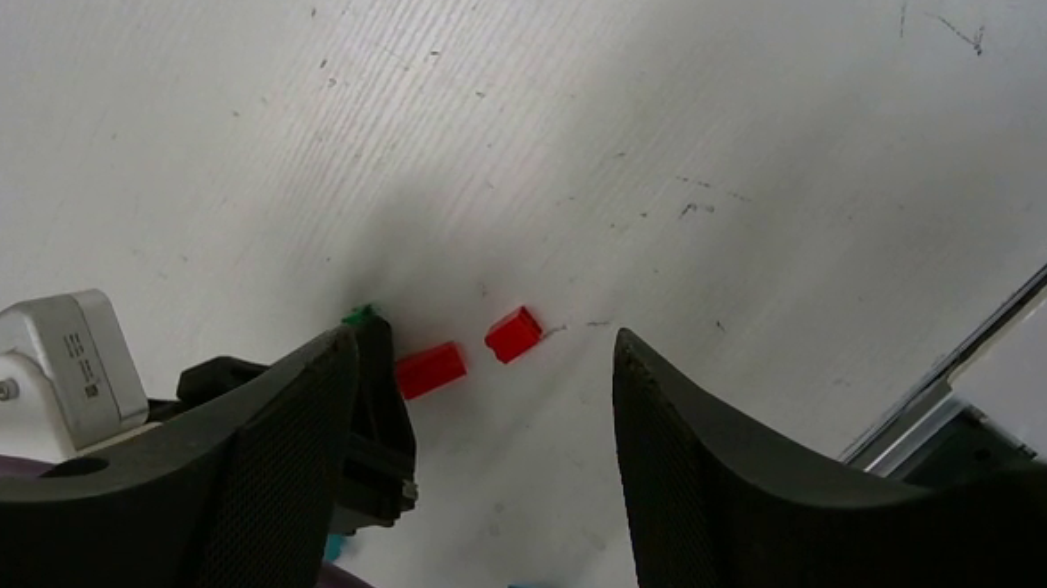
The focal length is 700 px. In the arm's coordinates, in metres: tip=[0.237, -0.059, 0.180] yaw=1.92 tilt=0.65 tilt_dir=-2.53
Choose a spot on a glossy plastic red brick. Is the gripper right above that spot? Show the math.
Glossy plastic red brick: at (517, 332)
Where the gripper would land: (574, 206)
Offset right in the image ≈ -0.022 m
Offset up in the image ≈ -0.056 m
Image right, in the arm's axes = (cos(yaw), sin(yaw)) = (cos(1.92), sin(1.92)) = (-0.342, 0.940)
Image up, in the arm's axes = (-sin(yaw), cos(yaw)) = (-0.940, -0.342)
Move = offset right × image right + offset up × image up = -0.022 × (-0.342, 0.940) + (-0.056) × (-0.940, -0.342) = (0.060, -0.002) m
Goal = tip + move = (0.237, -0.059) + (0.060, -0.002) = (0.297, -0.061) m
Distance to move = √(0.060² + (-0.002)²) = 0.060 m
Lined up (within 0.02 m)? 0.060 ≥ 0.02, so no
